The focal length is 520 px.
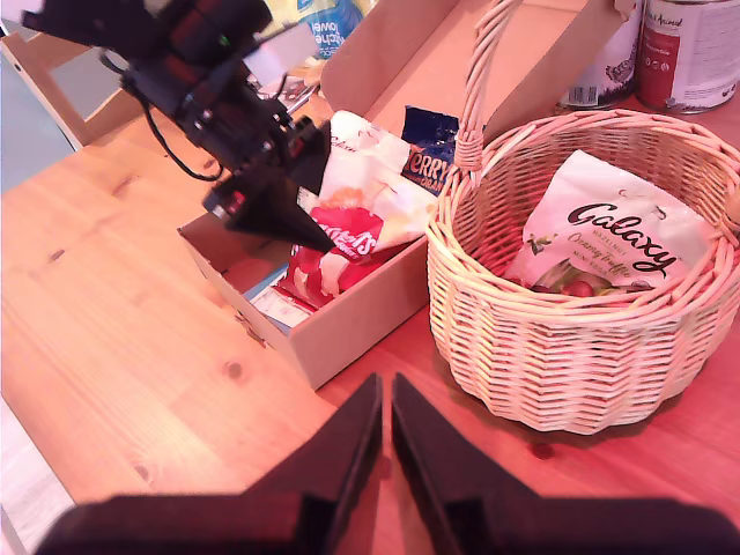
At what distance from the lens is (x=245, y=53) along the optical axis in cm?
35.8

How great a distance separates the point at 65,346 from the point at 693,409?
53.0 centimetres

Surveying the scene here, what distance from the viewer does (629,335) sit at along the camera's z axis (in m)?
0.265

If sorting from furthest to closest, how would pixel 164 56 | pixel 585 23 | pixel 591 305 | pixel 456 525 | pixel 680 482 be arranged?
pixel 585 23, pixel 164 56, pixel 680 482, pixel 591 305, pixel 456 525

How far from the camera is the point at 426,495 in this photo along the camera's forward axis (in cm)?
8.4

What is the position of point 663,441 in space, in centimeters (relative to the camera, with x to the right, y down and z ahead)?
(17.5, 9.8, 32.2)

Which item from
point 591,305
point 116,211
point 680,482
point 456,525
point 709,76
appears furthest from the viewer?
point 116,211

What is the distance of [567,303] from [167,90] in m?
0.301

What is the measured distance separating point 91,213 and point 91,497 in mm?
433

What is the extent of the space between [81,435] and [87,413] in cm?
2.1

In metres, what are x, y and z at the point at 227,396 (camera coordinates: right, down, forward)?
(-0.120, 0.092, 0.419)

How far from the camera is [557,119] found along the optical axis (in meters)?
0.389

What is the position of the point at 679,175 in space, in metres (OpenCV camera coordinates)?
(0.210, -0.073, 0.367)

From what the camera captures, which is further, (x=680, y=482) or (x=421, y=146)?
(x=421, y=146)

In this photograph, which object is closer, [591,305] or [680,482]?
[591,305]

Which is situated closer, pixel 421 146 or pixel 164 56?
pixel 164 56

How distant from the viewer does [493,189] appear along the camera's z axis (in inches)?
15.23

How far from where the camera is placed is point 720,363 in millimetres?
351

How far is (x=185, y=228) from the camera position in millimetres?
494

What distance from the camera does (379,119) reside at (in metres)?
0.578

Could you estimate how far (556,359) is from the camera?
0.285 metres

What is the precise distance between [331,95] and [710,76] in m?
0.409

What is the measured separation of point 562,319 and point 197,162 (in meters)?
0.613
